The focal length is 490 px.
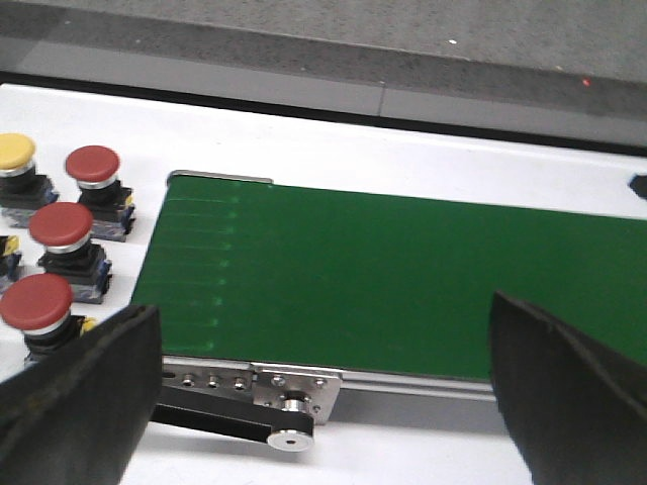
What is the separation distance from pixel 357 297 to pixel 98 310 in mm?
191

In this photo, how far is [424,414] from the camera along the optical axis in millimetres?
340

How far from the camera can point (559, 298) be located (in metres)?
0.337

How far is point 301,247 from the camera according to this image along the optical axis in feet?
1.117

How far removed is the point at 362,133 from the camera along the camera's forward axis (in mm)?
553

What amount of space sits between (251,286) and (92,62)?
35.5cm

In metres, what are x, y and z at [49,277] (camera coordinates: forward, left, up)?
(0.292, 0.161, -0.033)

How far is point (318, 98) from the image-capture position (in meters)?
0.548

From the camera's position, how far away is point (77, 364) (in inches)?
2.99

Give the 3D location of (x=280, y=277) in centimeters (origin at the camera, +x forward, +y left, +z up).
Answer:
(32.0, 2.8, -3.7)

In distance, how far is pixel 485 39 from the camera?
0.531 metres

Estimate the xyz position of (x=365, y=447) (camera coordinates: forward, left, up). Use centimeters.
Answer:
(32.0, -2.6, -14.6)

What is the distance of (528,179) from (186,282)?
1.264 ft

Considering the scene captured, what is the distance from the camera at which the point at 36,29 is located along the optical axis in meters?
0.495

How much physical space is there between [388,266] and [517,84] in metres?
0.294

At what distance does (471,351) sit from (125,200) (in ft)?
0.904

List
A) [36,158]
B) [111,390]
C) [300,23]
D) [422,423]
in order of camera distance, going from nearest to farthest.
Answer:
[111,390] < [422,423] < [36,158] < [300,23]

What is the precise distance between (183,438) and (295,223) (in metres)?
0.155

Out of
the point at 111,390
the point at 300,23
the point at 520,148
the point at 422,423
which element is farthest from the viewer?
the point at 520,148

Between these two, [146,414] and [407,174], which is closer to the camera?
[146,414]

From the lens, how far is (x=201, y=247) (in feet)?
1.082

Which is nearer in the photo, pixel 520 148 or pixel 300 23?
pixel 300 23
